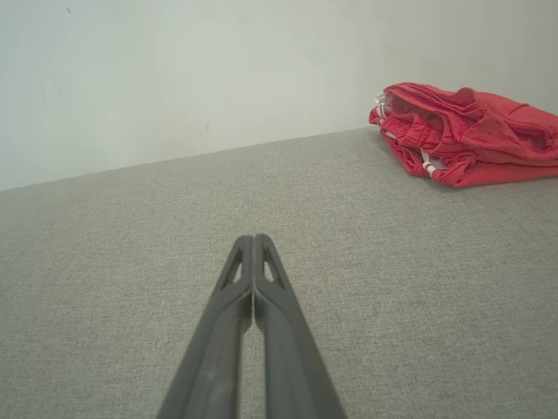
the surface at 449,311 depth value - 7 inches.
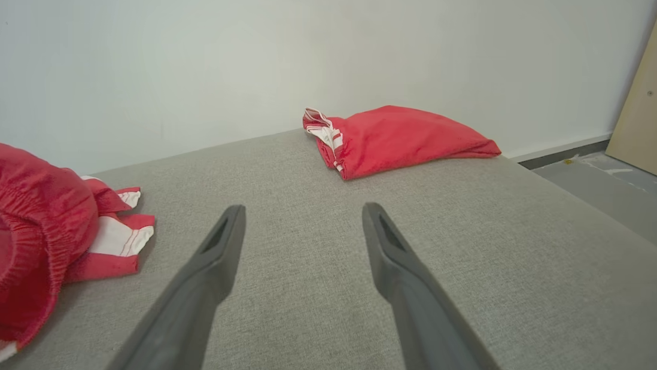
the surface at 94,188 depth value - 10 inches.
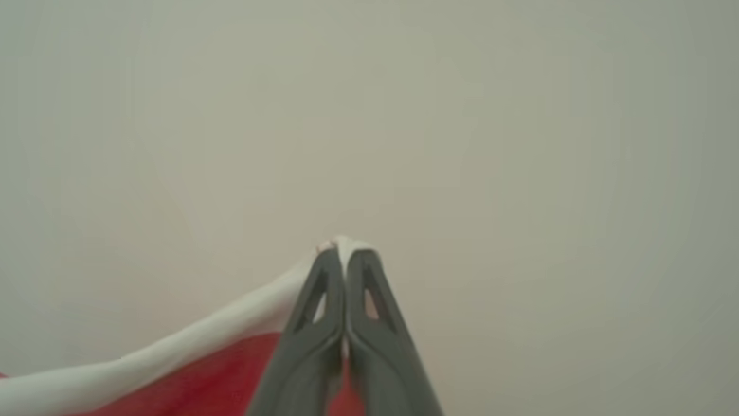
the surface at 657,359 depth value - 11 inches.
